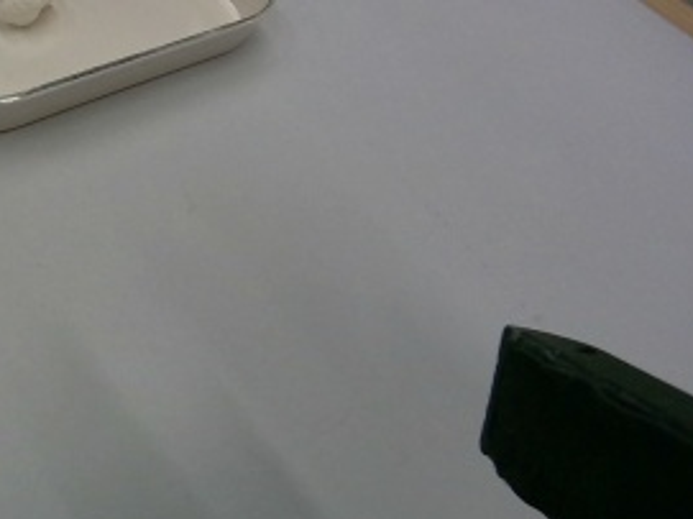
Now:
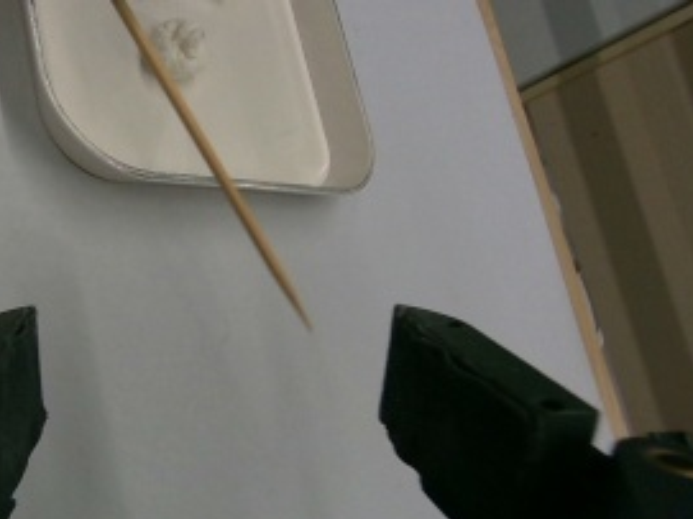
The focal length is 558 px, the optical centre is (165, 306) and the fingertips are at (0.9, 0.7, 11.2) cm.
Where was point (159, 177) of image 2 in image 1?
[34, 91]
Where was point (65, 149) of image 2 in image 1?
out of view
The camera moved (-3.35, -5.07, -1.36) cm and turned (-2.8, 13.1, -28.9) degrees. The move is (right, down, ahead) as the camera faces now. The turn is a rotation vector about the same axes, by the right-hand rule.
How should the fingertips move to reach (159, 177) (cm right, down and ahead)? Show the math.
Match in image 1: (34, 91)
Lens distortion: small
With the camera's turn undone = (34, 91) rotated by (2.8, -13.1, 28.9) degrees = (33, -27)
Shift in y = -27 - 177 = -204 px
Pixels from centre = -27 - 306 = -333 px
Depth = (focal length * move down - pixels from centre * move ahead) / shift = (558 * (-5.07) - (-333) * (-1.36)) / (-204) = (-2829.06 - 452.88) / (-204) = -3281.94 / (-204) = 16.1 cm
Right of the camera = (x - centre x) * depth / focal length = (159 - 165) * 16.1 / 558 = -0.2 cm
Down from the camera = (y - centre y) * depth / focal length = (177 - 306) * 16.1 / 558 = -3.7 cm
From the fingertips = (right, down, depth) - fingertips = (-0.2, -3.7, 16.1) - (0.9, 0.7, 11.2) = (-1.1, -4.4, 4.9) cm
Would closing now pinch that exact spot? no
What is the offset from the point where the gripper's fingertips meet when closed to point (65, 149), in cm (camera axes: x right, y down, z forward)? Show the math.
Match in image 1: out of view, so can't triangulate
Depth ≈ 16.1 cm
Right of the camera = (x - centre x) * depth / focal length = (65 - 165) * 16.1 / 558 = -2.9 cm
Down from the camera = (y - centre y) * depth / focal length = (149 - 306) * 16.1 / 558 = -4.5 cm
From the fingertips = (right, down, depth) - fingertips = (-2.9, -4.5, 16.1) - (0.9, 0.7, 11.2) = (-3.8, -5.2, 4.9) cm
Would closing now pinch that exact spot? no
